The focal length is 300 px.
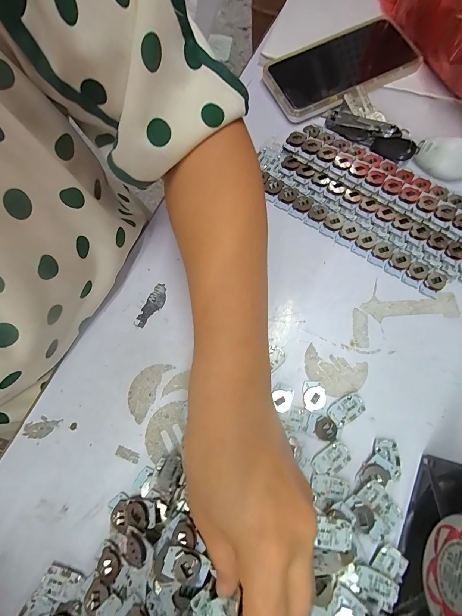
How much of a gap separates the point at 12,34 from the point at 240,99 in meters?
0.127

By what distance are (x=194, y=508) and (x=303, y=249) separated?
233 mm

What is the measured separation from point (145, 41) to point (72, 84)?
0.045 meters

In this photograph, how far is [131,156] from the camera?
0.628 ft

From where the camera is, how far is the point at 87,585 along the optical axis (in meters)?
0.213

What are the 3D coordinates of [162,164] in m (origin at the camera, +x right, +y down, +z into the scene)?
(-0.045, -0.094, 0.195)

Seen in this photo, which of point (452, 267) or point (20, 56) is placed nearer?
point (20, 56)

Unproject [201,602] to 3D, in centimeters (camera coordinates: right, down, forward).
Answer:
(-2.0, 19.7, 19.9)

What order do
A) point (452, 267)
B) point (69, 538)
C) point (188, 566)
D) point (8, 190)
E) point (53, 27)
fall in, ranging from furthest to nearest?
point (452, 267)
point (69, 538)
point (188, 566)
point (8, 190)
point (53, 27)

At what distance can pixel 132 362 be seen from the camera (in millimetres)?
266

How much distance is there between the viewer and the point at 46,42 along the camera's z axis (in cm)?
14.4

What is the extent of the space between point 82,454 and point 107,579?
3.43 inches

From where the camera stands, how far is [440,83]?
12.73 inches

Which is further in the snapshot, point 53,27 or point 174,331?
point 174,331

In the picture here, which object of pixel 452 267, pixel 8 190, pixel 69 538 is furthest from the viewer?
pixel 452 267

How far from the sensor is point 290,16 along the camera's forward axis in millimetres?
505

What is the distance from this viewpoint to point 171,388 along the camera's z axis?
0.844 ft

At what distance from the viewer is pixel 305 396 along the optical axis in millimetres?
250

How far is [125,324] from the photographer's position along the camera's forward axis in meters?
0.275

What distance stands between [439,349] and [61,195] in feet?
1.045

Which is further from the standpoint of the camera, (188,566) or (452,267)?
(452,267)

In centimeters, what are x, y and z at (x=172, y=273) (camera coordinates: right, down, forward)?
(-5.7, -3.4, 29.0)

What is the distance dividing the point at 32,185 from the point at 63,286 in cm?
6.6
